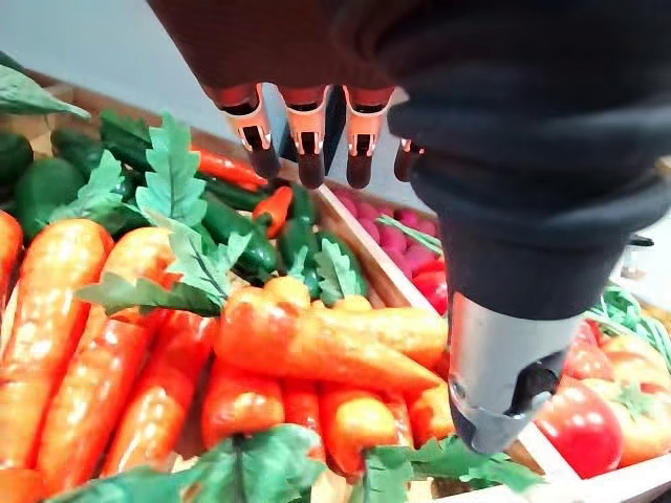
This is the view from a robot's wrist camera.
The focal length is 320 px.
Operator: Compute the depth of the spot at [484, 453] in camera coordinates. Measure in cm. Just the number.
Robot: 8.9
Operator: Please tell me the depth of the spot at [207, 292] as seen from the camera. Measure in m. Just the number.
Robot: 0.206
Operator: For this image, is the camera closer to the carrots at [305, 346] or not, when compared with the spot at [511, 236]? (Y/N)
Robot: N
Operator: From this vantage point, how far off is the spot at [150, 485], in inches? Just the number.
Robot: 5.0
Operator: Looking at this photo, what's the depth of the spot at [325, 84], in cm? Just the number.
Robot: 8.9
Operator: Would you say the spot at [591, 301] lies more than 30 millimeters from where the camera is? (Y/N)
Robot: Y
